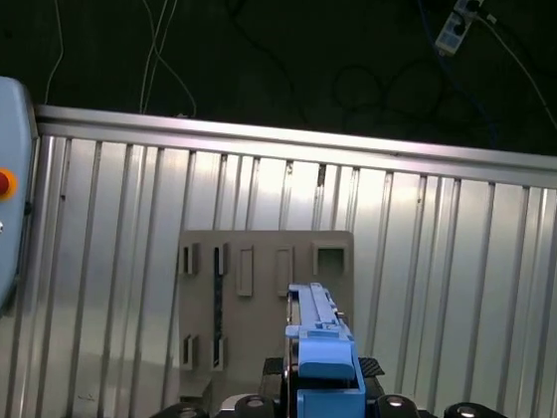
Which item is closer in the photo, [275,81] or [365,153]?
[365,153]

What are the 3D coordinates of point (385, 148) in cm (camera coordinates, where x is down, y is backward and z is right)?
(-7.1, -46.6, 12.7)

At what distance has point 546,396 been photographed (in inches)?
17.22

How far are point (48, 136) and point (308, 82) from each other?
3.155ft

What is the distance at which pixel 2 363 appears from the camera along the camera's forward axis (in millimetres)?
501

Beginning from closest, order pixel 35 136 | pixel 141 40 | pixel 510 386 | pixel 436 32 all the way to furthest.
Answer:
pixel 510 386, pixel 35 136, pixel 436 32, pixel 141 40

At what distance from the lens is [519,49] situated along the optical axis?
4.106ft

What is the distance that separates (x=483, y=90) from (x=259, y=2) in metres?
0.797

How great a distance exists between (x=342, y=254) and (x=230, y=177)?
0.163 meters

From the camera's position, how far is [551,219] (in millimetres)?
447

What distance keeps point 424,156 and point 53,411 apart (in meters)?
0.556

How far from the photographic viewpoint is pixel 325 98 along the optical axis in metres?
1.313

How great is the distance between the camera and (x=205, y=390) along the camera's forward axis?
0.447m

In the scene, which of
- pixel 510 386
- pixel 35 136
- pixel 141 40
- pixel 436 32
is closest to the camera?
pixel 510 386

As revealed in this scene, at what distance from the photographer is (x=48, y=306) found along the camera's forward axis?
1.635 feet

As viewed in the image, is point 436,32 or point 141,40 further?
point 141,40

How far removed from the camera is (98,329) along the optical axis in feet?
1.610

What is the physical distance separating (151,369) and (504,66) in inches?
53.03

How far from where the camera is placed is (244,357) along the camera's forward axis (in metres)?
0.465

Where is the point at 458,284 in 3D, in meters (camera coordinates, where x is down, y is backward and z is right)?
(0.088, -0.454, 0.212)

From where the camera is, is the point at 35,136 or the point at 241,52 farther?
the point at 241,52

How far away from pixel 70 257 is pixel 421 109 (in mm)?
1130

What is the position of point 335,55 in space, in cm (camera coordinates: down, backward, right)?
(-50.6, -131.2, 18.9)
